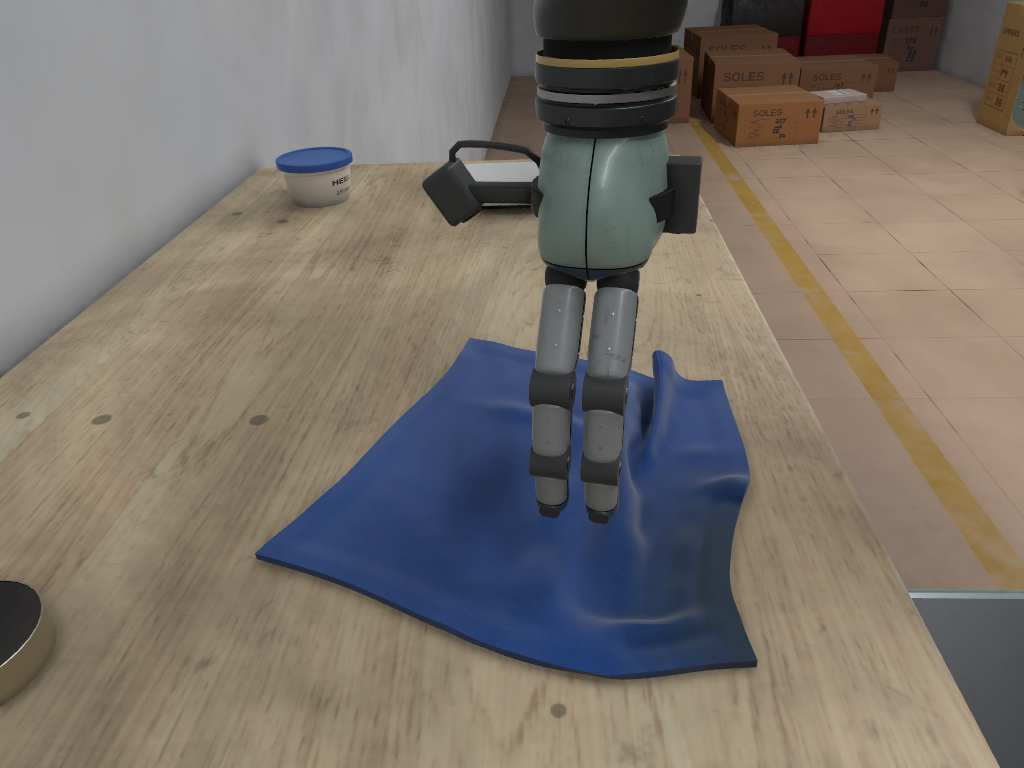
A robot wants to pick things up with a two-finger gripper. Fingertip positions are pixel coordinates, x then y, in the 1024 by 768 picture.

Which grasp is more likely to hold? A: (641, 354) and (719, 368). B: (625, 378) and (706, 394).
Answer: B

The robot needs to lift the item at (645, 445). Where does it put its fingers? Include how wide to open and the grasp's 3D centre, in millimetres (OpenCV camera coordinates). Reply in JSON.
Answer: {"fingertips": [[632, 403], [686, 415]], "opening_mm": 37, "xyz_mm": [97, 17, 497]}

